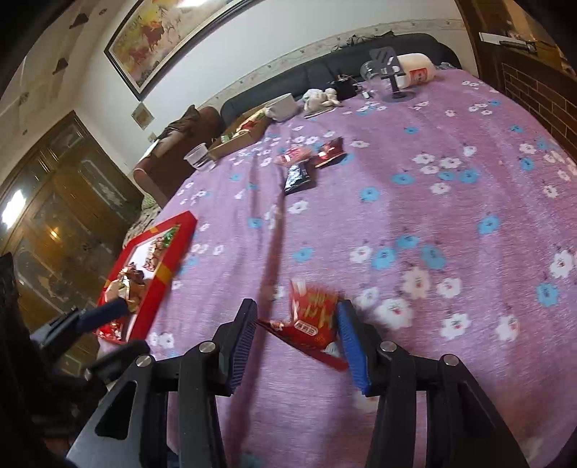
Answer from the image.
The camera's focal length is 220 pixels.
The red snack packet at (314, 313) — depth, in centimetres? 11.0 cm
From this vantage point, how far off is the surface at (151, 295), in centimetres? 26.7 cm
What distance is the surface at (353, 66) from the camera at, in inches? 40.9 in
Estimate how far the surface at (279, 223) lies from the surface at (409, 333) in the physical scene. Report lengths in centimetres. 19.1 cm
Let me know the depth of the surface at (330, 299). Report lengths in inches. 4.7 in
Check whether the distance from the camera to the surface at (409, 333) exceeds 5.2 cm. Yep
